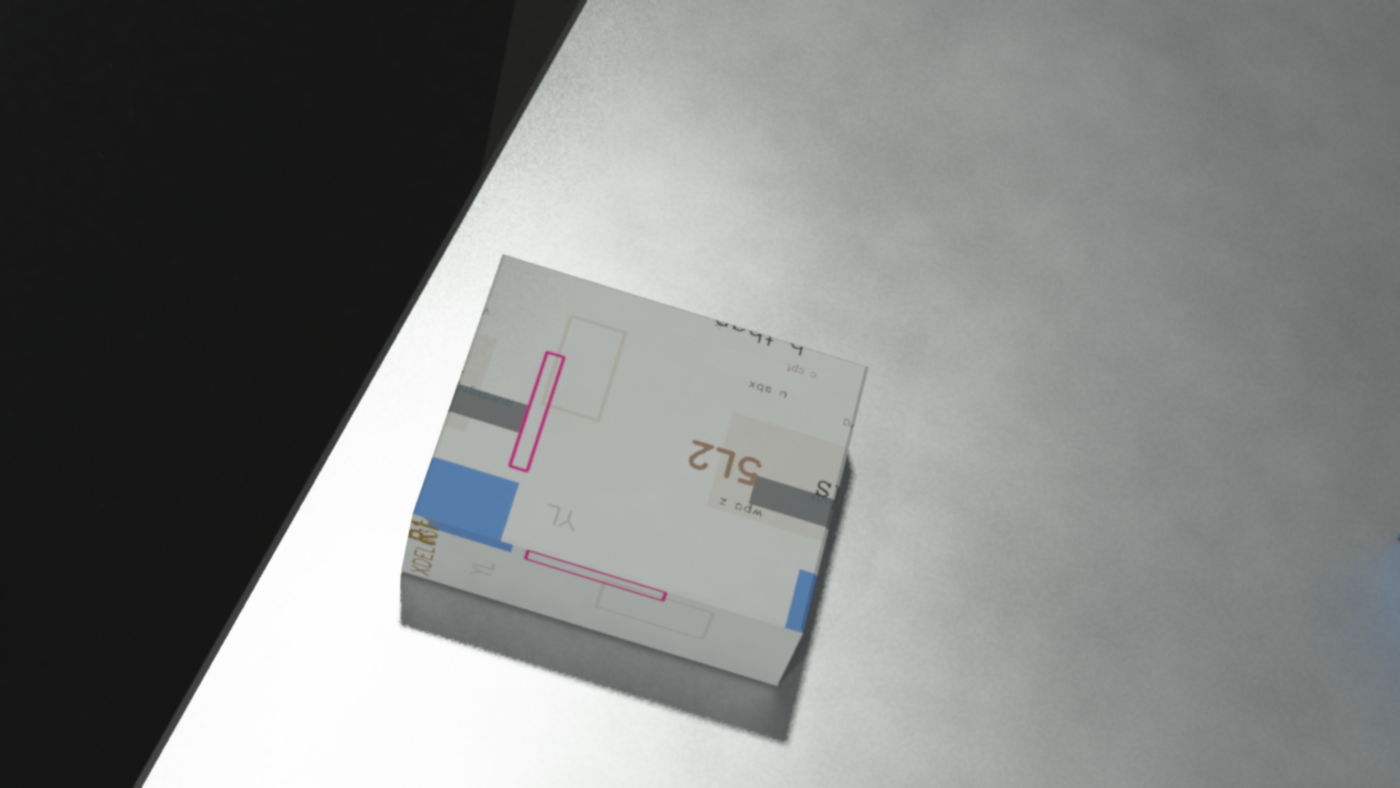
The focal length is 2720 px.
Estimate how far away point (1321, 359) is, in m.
0.644
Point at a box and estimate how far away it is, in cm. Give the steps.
Location: (637, 470)
Edge pixels: (447, 411), (828, 528)
Size in the image = √((828 − 447)² + (528 − 411)²) = 399 px
True size ≈ 8.3 cm
Depth = focal length × true size / size in the image = 2720 × 8.3 / 399 = 56.6 cm
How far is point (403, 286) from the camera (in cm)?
125.0
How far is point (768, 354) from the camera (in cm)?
58.3
